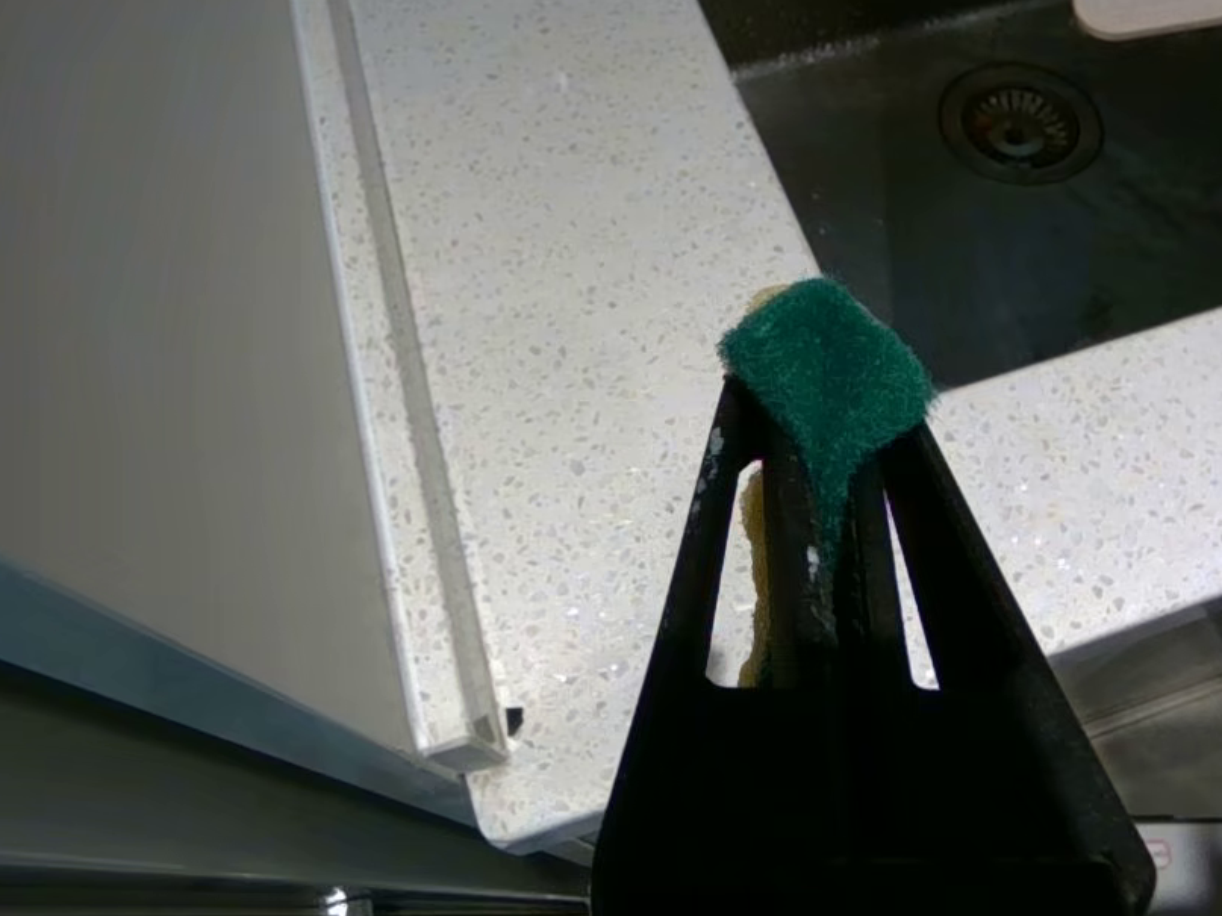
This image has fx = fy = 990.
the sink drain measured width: 115 millimetres.
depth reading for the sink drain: 720 millimetres.
